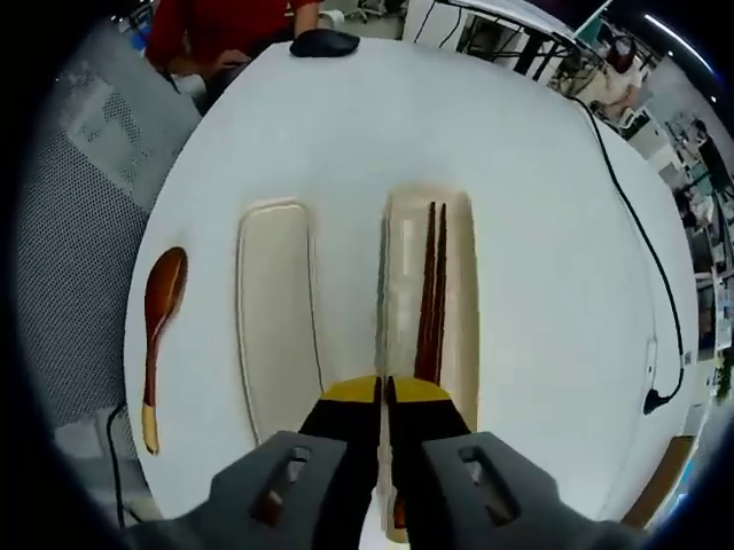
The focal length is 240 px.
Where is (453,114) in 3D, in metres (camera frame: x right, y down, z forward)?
(0.075, -0.157, 0.202)

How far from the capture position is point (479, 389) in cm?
13.3

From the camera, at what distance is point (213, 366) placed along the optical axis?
0.404 feet

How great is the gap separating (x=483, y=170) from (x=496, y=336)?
0.135m

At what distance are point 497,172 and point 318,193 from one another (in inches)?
5.94

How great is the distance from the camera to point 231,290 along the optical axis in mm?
139

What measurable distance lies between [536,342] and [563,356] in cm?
3.6

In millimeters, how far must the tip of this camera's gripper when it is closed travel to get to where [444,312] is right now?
44

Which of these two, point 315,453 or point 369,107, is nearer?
point 315,453

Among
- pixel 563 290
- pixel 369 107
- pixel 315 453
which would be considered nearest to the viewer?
pixel 315 453

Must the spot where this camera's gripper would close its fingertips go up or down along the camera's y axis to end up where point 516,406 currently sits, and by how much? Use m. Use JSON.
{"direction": "down", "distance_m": 0.041}

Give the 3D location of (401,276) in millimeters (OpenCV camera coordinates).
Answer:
(14, 5, 149)

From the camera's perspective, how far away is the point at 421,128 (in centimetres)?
19.0

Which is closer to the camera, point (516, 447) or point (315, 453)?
point (315, 453)

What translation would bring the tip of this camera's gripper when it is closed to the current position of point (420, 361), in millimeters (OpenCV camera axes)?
(13, 0, 7)

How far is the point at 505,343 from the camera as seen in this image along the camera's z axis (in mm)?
142

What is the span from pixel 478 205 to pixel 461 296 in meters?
0.073

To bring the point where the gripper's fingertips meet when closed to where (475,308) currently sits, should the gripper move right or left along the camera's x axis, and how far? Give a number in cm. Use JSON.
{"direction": "right", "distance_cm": 5.1}

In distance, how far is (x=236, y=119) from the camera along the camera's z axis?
7.30 inches

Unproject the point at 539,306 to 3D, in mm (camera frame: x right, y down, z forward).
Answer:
(120, 29, 151)

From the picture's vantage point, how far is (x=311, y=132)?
18.1 cm

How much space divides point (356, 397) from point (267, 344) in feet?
0.243

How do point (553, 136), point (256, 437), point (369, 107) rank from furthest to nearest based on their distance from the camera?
point (553, 136)
point (369, 107)
point (256, 437)

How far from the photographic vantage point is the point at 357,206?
0.162 m

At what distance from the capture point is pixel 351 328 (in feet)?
0.456

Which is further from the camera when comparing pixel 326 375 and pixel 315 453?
pixel 326 375

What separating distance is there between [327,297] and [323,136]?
5.31 inches
